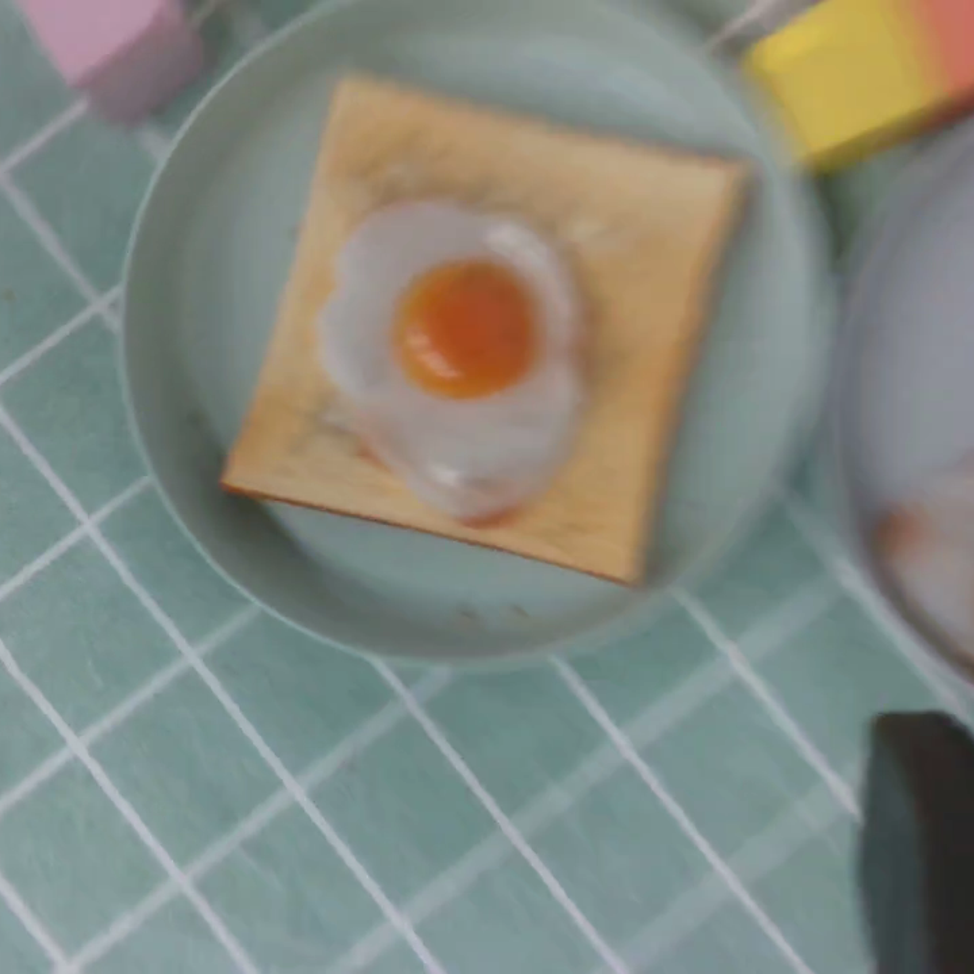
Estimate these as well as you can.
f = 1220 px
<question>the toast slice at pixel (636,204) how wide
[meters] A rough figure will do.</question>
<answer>0.11 m</answer>
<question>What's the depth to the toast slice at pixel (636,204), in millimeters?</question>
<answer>328 mm</answer>
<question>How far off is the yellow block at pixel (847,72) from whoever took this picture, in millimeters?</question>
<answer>313 mm</answer>
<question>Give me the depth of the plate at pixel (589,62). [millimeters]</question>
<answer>340 mm</answer>
